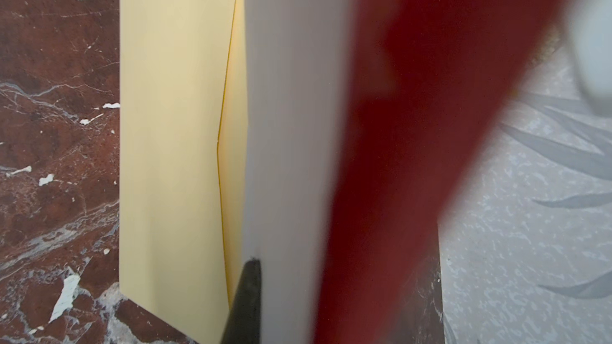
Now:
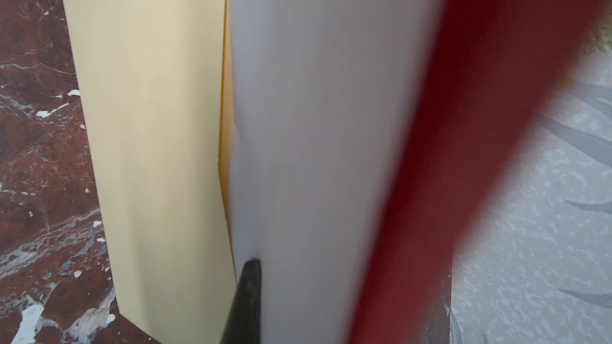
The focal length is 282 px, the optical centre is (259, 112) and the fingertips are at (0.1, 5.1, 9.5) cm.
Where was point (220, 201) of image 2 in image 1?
[218, 196]
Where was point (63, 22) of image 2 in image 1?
[103, 53]
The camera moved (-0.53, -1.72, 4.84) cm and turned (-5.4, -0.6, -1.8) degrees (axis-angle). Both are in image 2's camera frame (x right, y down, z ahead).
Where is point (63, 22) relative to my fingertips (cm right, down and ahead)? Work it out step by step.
In image 1: (103, 53)
Lens distortion: small
With the camera's turn undone = (103, 53) rotated by (5.4, 0.6, 1.8) degrees = (105, 20)
Shift in x = 105 − 63 = 42 px
Pixels from centre = 105 − 259 = -154 px
Depth = (focal length × move right − pixels from centre × move ahead) ÷ shift = (282 × (-0.53) − (-154) × 4.84) ÷ 42 = (-149.46 − (-745.36)) ÷ 42 = 595.9 ÷ 42 = 14.2 cm
Right of the camera ≈ -9.9 cm
Down from the camera ≈ -4.2 cm
Offset = (right, down, depth) − fingertips = (-9.9, -4.2, 14.2) − (0.1, 5.1, 9.5) = (-10.0, -9.3, 4.7) cm
If I closed now, would that point be between the fingertips? no
